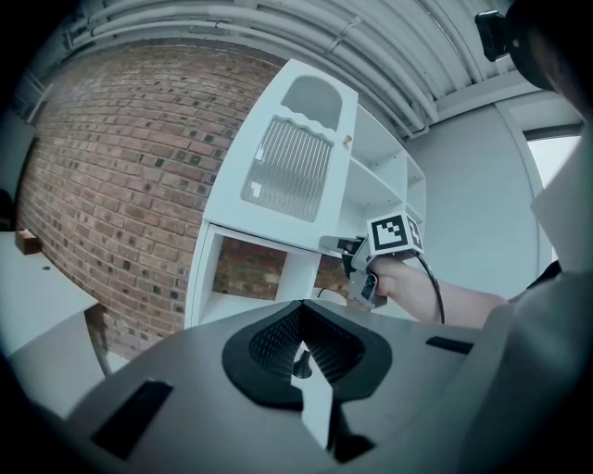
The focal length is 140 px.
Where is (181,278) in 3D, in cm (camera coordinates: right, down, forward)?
(-49.0, 18.2, 47.5)

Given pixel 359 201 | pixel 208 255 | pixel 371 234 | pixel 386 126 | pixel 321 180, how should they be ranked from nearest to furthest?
pixel 371 234
pixel 208 255
pixel 321 180
pixel 359 201
pixel 386 126

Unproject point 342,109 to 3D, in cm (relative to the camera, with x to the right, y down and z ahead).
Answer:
(15.5, -43.7, 37.6)

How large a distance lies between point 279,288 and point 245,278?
0.161m

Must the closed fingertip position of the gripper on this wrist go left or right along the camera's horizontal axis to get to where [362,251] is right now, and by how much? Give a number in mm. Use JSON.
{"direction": "right", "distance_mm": 102}

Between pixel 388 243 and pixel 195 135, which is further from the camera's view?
pixel 195 135

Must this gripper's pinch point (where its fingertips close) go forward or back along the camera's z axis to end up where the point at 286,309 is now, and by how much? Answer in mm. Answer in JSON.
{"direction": "back", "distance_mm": 19}

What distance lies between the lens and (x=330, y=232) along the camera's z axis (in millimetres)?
358

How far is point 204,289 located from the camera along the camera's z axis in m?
0.288

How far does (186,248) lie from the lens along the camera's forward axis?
485mm

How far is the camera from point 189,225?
48.8cm

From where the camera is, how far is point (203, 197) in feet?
1.658

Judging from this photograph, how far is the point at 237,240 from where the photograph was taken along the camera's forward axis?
56.5 cm

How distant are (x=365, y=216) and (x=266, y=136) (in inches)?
25.34

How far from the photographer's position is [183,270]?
48.0 cm

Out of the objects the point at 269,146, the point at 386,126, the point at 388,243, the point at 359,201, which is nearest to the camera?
the point at 388,243

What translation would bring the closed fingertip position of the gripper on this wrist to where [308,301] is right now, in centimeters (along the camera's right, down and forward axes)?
(0.0, -0.2, -0.9)

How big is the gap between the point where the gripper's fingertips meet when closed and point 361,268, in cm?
14.7

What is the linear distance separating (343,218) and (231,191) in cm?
56.2

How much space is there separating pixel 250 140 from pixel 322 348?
38.0 centimetres

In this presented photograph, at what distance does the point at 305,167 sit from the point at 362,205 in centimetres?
51.3

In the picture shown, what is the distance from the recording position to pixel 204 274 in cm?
26.2

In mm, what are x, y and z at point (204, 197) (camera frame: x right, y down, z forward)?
(-387, -156, 507)

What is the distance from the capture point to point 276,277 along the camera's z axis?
63.4 centimetres

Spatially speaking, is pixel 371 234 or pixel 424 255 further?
pixel 424 255

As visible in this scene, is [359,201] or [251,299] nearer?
[251,299]

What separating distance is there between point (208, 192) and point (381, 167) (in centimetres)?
91.7
